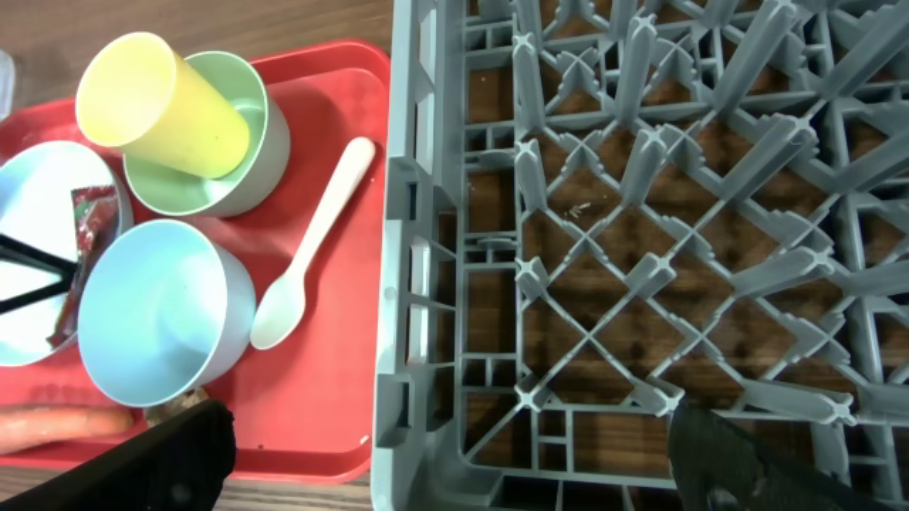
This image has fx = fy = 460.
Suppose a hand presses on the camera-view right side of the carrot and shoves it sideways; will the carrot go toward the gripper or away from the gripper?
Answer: away from the gripper
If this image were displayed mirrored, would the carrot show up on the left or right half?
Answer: right
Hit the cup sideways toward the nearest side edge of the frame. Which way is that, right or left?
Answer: left
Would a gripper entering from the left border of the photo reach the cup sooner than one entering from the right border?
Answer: yes
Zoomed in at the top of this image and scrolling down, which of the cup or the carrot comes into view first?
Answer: the cup
